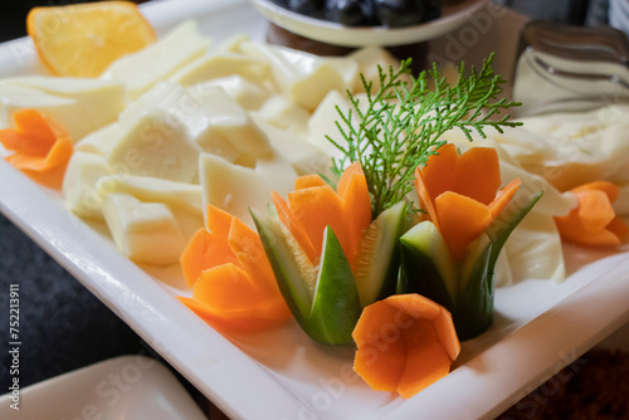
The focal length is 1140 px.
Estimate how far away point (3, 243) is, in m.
0.584
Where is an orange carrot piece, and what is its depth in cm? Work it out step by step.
Location: (462, 194)
Edges: (456, 258), (468, 150)
Apparent size = sqrt((468 - 456)**2 + (258 - 150)**2) = 109 px
Real size ~ 4.0 cm
Depth = focal length * real size / apparent size = 1140 * 4.0 / 109 = 41.8 cm
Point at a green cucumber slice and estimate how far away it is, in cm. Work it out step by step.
Location: (486, 272)
Edges: (459, 338), (515, 200)
Apparent size = sqrt((515 - 459)**2 + (338 - 200)**2) = 149 px
Real size ~ 5.5 cm
Depth = focal length * real size / apparent size = 1140 * 5.5 / 149 = 42.1 cm
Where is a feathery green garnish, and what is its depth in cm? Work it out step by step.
Location: (414, 125)
Edges: (333, 170), (497, 74)
Apparent size = sqrt((497 - 333)**2 + (170 - 74)**2) = 190 px
Real size ~ 7.0 cm
Depth = focal length * real size / apparent size = 1140 * 7.0 / 190 = 42.0 cm
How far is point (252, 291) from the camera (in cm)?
43.5
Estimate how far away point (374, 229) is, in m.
0.418
